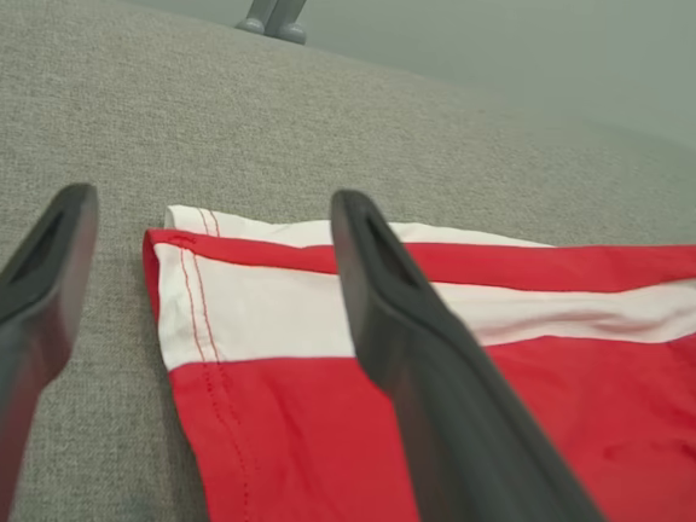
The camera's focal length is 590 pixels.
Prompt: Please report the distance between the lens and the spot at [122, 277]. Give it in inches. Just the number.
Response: 7.3

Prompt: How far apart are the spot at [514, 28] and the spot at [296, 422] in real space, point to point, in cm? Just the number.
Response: 76.2

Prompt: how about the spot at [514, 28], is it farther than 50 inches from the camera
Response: nope

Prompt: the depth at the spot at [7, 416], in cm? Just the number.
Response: 6.6

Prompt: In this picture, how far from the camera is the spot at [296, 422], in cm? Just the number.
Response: 18.3

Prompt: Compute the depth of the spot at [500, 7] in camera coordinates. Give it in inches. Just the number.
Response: 30.7

